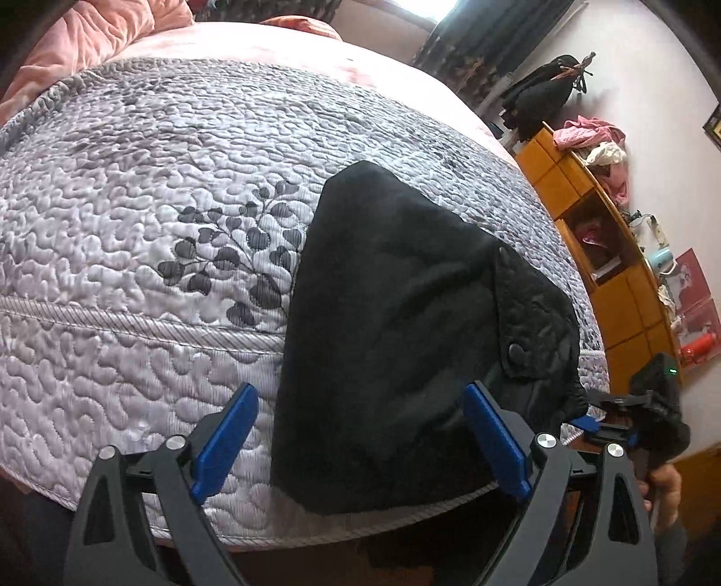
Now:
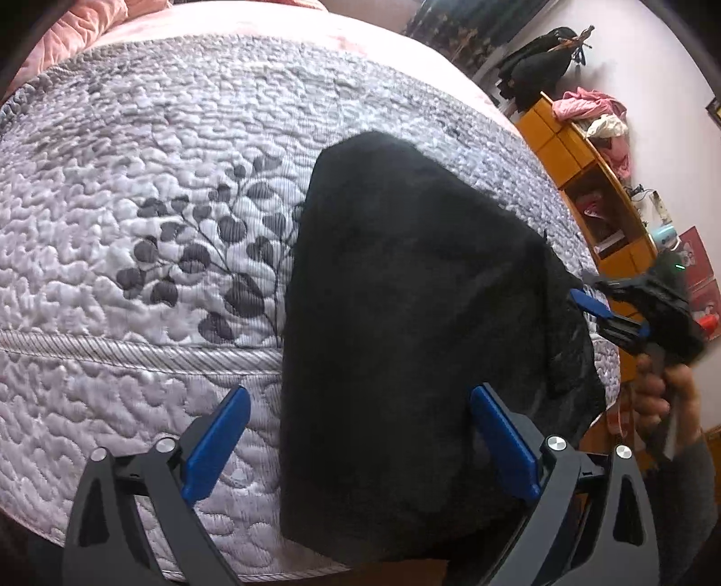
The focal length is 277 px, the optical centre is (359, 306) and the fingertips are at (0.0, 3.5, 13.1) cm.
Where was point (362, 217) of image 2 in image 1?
[353, 234]
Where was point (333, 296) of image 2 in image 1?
[325, 298]
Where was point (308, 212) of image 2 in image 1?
[312, 228]
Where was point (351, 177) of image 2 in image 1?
[347, 201]
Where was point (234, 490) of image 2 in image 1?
[242, 450]
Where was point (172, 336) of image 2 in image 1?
[203, 318]
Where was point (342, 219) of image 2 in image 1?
[337, 235]
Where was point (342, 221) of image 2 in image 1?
[337, 236]
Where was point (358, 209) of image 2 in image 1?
[350, 228]
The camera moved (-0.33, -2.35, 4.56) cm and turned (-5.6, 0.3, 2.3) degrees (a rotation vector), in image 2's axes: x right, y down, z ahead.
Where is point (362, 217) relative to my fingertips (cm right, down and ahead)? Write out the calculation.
Match in image 1: (353, 234)
Lens distortion: too large to triangulate
Depth by eye: about 14.4 cm
Right of the camera: about 0.2 cm
Down from the camera: about -4.8 cm
From the fingertips = (right, down, depth) - fingertips = (0.2, -4.8, 14.4) - (0.0, 3.5, 13.1) = (0.2, -8.3, 1.3) cm
Is that point where the fingertips would close? no
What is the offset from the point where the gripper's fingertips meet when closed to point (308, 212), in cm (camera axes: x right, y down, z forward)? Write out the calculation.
Match in image 1: (312, 228)
Lens distortion: too large to triangulate
Depth by eye: about 14.9 cm
Right of the camera: about -2.9 cm
Down from the camera: about -5.3 cm
From the fingertips = (right, down, depth) - fingertips = (-2.9, -5.3, 14.9) - (0.0, 3.5, 13.1) = (-2.9, -8.8, 1.8) cm
Is that point where the fingertips would close? no
